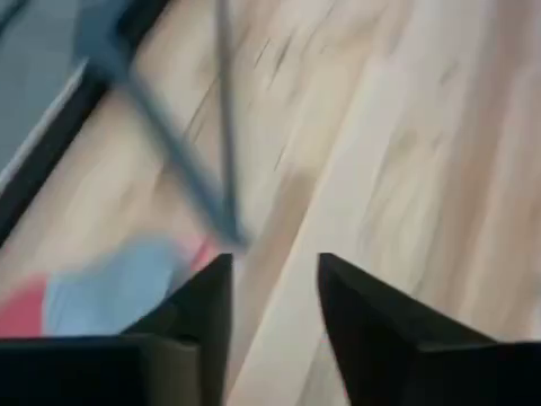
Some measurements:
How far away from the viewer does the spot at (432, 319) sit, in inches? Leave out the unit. 2.7
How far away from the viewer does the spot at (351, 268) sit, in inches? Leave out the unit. 3.8
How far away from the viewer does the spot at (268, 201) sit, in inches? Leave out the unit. 12.1
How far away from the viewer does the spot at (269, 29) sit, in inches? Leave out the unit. 15.1
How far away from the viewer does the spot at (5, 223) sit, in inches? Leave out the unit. 11.6
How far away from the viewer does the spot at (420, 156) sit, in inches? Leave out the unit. 12.6
